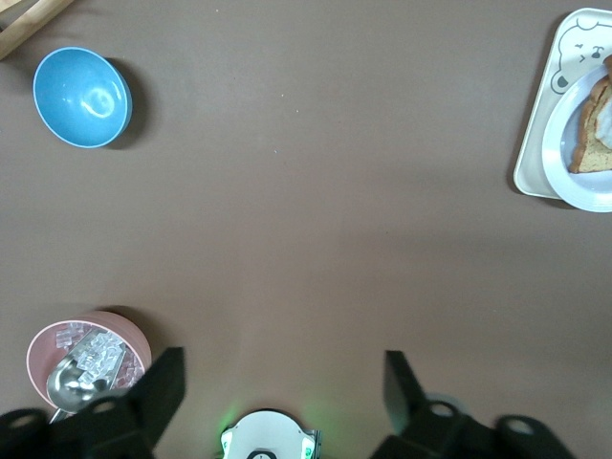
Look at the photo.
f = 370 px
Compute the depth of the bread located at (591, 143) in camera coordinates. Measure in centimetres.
Estimated at 53.9 cm.

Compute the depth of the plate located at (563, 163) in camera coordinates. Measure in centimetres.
Estimated at 56.3 cm.

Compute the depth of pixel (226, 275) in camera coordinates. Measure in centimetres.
Estimated at 65.1 cm.

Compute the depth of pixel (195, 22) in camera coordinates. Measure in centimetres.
Estimated at 53.9 cm.

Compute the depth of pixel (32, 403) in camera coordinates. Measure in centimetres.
Estimated at 73.9 cm.

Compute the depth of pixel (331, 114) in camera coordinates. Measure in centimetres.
Estimated at 57.1 cm.

